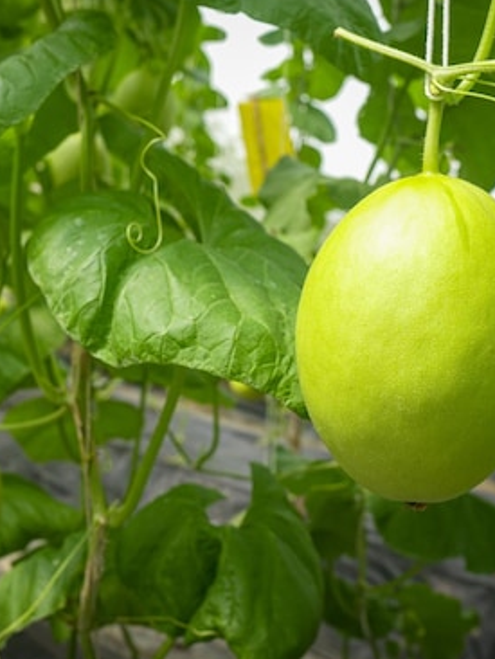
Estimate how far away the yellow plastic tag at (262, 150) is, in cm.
150.4
